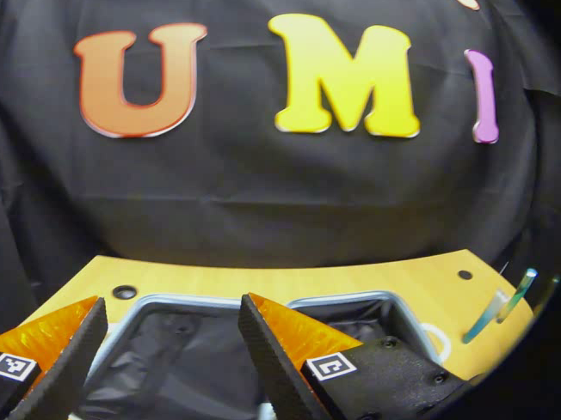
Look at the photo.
Which one is farther, camera-wise: the small suitcase at pixel (182,374) or the spot at (398,132)?

The spot at (398,132)

Could you estimate how far the spot at (390,82) is from the camera?

About 51.9cm

How far is the spot at (359,93) from me, looking through this camera?

About 51.6cm

